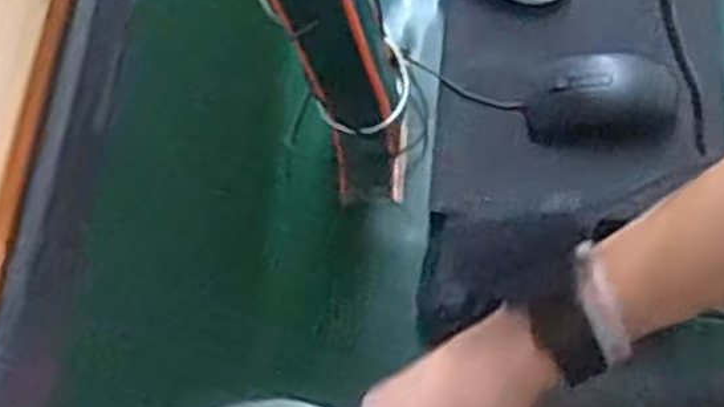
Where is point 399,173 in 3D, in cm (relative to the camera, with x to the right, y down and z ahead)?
(2.8, -2.3, 68.3)

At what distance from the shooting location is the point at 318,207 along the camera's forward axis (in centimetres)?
68.1

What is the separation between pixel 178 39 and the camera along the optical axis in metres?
0.66

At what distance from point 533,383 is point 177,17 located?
0.38 metres

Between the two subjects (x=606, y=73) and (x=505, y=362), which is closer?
(x=505, y=362)

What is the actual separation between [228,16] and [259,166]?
0.11m

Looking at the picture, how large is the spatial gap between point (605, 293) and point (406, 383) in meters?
0.11

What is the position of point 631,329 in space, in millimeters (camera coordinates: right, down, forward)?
(127, 60, 420)

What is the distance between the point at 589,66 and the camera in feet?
2.10

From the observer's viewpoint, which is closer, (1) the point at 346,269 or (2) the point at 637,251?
(2) the point at 637,251

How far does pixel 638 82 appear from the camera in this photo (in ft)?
2.05

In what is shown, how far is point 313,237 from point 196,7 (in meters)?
0.18

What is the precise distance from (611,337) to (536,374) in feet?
0.13

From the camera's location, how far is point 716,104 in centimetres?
66.1

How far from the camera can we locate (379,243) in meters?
0.68

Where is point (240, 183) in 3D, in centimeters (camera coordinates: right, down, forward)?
(-8.6, -1.5, 67.4)

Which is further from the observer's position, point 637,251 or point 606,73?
point 606,73

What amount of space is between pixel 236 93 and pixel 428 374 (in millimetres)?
300

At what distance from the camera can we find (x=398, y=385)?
46.5 centimetres

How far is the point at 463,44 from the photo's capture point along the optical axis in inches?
27.35

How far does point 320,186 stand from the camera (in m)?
0.68
